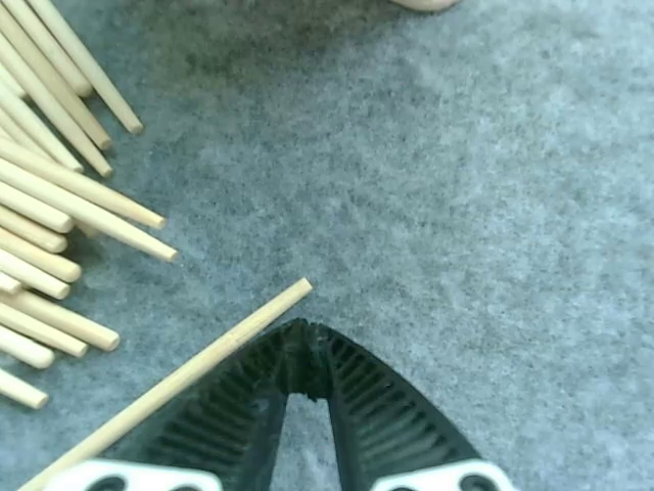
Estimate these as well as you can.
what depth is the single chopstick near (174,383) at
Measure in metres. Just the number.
0.130

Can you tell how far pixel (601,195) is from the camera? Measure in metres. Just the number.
0.150

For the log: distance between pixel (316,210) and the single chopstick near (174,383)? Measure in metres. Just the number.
0.065

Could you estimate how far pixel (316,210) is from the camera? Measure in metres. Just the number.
0.146

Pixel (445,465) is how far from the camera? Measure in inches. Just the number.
3.1

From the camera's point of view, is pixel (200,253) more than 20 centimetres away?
No

